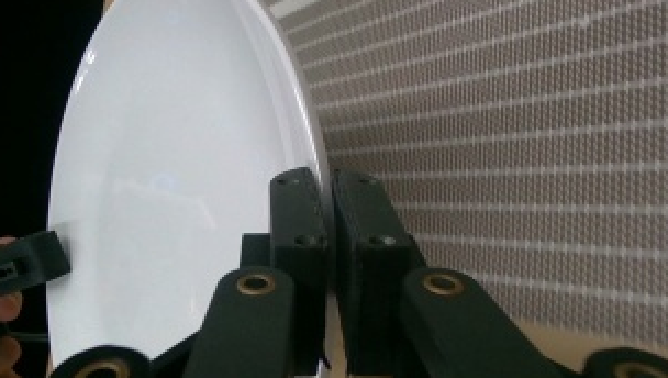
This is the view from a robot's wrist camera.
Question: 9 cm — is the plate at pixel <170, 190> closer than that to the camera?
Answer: no

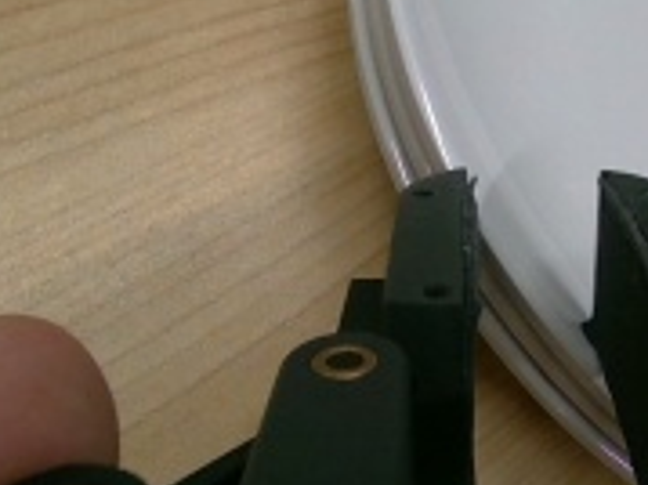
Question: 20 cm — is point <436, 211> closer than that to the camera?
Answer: yes

